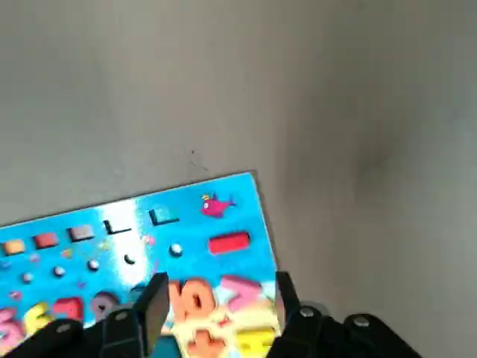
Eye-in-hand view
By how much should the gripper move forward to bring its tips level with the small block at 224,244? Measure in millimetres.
About 85 millimetres

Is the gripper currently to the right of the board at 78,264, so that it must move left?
Yep

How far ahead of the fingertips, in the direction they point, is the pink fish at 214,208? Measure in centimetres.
About 8.6 centimetres

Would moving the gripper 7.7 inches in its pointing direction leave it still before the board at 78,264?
Nope

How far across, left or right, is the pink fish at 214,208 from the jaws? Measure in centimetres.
Left by 1.3 centimetres

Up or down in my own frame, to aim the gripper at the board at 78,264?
Down

